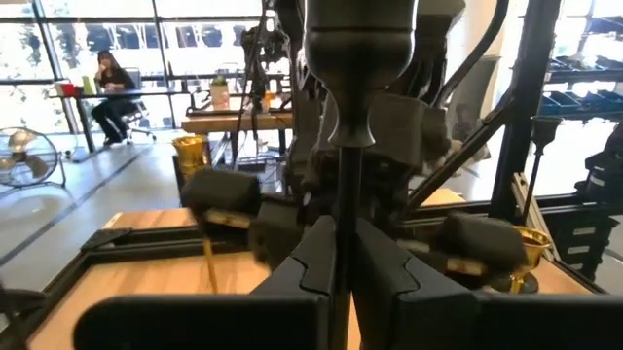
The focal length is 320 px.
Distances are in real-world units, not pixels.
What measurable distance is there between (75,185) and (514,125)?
3.715 meters

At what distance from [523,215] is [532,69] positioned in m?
0.249

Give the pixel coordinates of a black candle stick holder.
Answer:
(352, 58)

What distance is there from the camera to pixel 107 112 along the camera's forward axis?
12.286 feet

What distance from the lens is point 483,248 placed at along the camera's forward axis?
159 mm

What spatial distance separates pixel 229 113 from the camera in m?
1.787

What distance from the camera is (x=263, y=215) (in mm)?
178

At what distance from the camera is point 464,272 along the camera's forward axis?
6.32 inches

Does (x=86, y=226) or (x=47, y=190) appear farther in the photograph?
(x=47, y=190)

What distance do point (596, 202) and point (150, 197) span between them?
2.944 meters

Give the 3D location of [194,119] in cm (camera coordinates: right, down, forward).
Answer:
(-66.9, -33.1, 176.5)

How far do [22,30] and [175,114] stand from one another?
1.832 metres

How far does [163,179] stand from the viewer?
315.3 centimetres

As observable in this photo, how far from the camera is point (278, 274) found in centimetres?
6.6

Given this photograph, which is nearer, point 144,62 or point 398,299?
point 398,299

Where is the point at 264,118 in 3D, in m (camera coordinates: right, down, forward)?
(-0.267, -0.324, 1.711)

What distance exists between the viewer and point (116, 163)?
3.606 meters

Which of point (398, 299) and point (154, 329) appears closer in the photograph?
point (154, 329)
